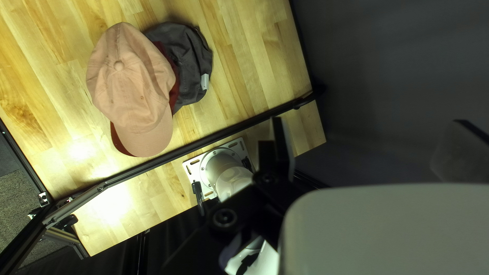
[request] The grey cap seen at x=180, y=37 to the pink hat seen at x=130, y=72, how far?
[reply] 15.7 centimetres
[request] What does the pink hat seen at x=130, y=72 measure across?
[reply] 16.6 centimetres
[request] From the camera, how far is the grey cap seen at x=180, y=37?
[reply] 61.3 centimetres
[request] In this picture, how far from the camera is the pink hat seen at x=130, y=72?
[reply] 52.2 centimetres
